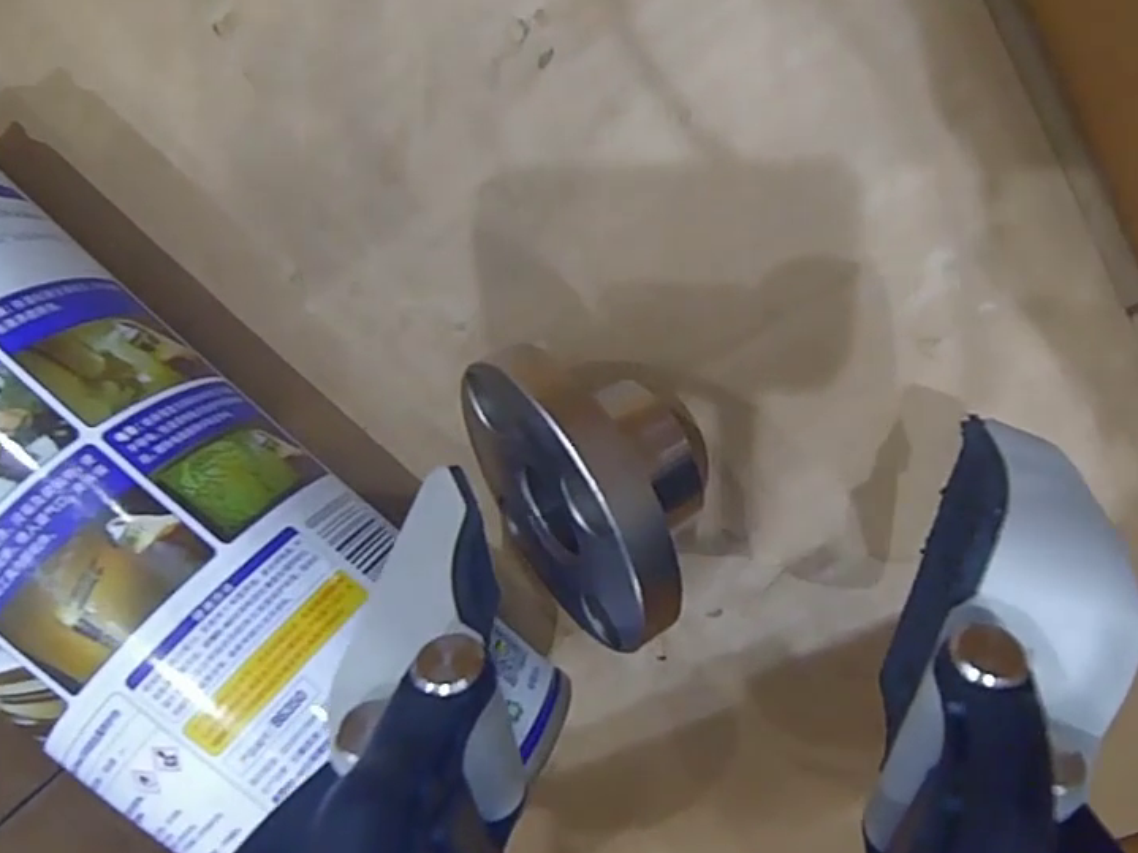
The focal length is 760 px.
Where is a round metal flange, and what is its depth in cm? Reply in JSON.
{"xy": [594, 470], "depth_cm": 10.4}
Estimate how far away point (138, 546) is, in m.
0.107
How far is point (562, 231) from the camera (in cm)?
13.4
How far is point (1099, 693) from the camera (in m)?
0.080
